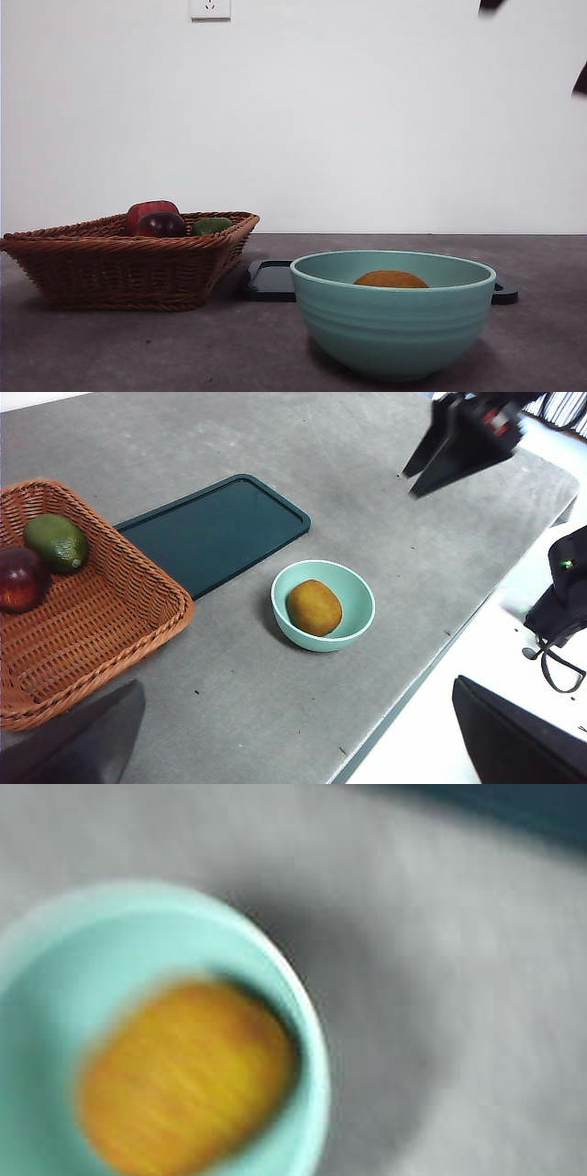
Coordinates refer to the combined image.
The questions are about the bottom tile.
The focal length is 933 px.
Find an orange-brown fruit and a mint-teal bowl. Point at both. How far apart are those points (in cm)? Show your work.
Orange-brown fruit: pixel (185, 1081), depth ~ 27.3 cm
Mint-teal bowl: pixel (9, 1143), depth ~ 30.5 cm
Gap across the image ~ 6.0 cm
Depth gap = 30.5 - 27.3 = 3.2 cm
Distance = sqrt(gap across the image**2 + depth gap**2) = sqrt(6.0**2 + 3.2**2) = 6.8 cm
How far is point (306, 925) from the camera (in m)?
0.310
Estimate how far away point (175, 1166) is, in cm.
28.2
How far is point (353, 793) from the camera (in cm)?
30.8
